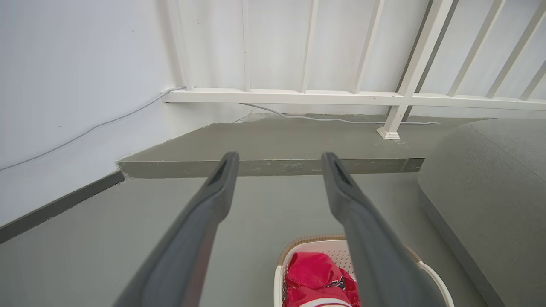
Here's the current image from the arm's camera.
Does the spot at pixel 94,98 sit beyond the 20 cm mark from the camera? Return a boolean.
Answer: True
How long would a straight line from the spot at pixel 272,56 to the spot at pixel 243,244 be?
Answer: 72.9 cm
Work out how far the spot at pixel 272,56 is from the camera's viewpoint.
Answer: 88.4 cm
